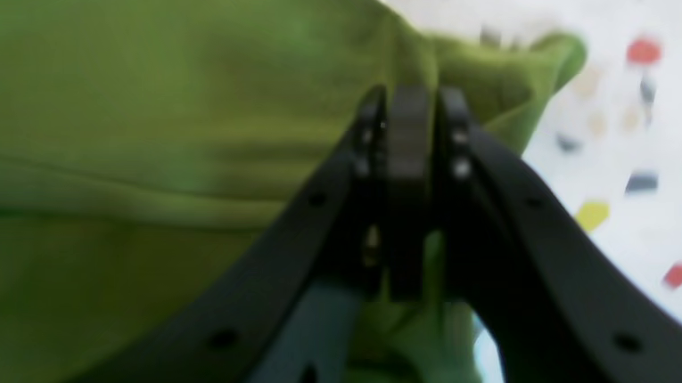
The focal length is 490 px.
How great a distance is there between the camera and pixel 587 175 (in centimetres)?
15.2

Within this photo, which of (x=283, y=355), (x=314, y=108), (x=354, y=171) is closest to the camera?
(x=283, y=355)

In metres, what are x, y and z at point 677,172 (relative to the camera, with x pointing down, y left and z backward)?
(-0.006, -0.115, -0.151)

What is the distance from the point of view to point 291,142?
0.14 meters

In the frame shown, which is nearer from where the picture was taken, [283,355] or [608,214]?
[283,355]

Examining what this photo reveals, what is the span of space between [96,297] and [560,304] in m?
0.13

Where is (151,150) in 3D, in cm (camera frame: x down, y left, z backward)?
(-1.2, 5.1, -14.4)

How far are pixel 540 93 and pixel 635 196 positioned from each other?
0.05 meters

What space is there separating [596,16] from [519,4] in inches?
1.05

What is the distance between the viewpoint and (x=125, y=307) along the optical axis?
14.9cm

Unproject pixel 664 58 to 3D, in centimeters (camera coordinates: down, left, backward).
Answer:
(-4.5, -10.8, -14.7)

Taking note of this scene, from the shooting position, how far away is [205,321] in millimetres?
66

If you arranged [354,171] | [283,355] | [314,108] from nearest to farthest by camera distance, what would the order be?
[283,355], [354,171], [314,108]

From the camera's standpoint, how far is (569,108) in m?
0.15

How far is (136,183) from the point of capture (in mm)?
144

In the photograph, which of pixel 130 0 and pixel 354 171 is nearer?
pixel 354 171

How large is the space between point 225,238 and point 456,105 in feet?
0.25

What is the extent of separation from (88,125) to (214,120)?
3.3 cm

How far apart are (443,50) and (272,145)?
0.198ft

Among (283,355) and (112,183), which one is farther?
(112,183)

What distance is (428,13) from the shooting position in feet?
0.49

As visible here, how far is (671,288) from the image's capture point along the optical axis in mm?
155

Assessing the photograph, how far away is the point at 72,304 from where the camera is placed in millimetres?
150
